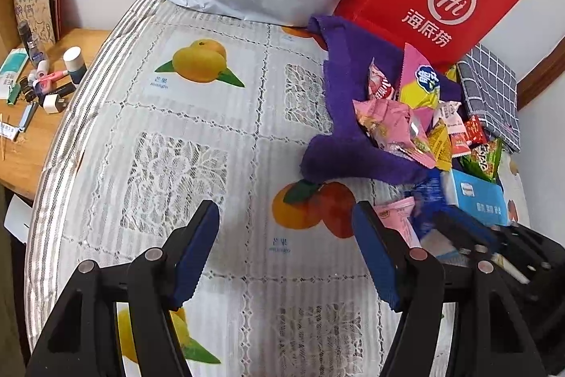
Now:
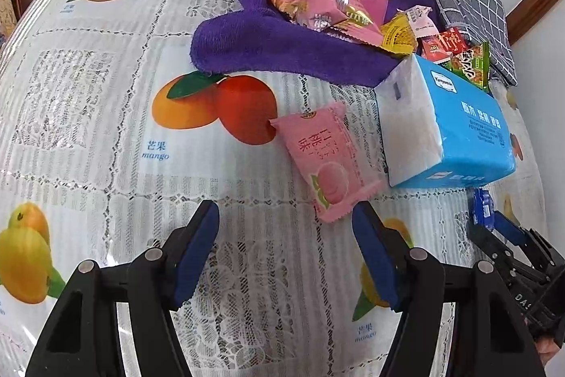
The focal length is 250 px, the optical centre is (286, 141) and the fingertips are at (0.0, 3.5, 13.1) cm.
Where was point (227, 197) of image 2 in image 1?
[329, 276]
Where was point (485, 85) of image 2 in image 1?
[494, 175]
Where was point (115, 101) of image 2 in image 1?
[238, 202]
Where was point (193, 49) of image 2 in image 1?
[305, 164]
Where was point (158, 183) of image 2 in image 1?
[283, 269]
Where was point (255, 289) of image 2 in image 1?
[342, 332]
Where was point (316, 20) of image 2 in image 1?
[392, 145]
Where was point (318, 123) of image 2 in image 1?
[389, 222]
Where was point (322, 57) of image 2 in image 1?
[391, 173]
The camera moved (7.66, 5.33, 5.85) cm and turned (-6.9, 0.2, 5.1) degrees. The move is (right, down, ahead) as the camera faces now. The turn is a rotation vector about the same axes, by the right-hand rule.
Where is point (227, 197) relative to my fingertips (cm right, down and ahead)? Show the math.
Match in image 1: (329, 276)
Lens distortion: too large to triangulate
Depth by eye: about 13.5 cm
Right of the camera: about -3.3 cm
Down from the camera: about 3.2 cm
From the fingertips = (right, down, depth) - fingertips = (-3.3, 3.2, 13.5) - (0.0, 3.5, 13.1) = (-3.3, -0.3, 0.4) cm
Would closing now pinch that exact spot? maybe
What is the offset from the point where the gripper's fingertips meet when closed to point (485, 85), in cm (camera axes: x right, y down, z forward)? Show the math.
Match in image 1: (494, 175)
Lens distortion: too large to triangulate
Depth by eye: about 20.5 cm
Right of the camera: about 22.1 cm
Down from the camera: about -6.2 cm
From the fingertips = (right, down, depth) - fingertips = (22.1, -6.2, 20.5) - (0.0, 3.5, 13.1) = (22.1, -9.7, 7.4) cm
Would closing now pinch that exact spot? no
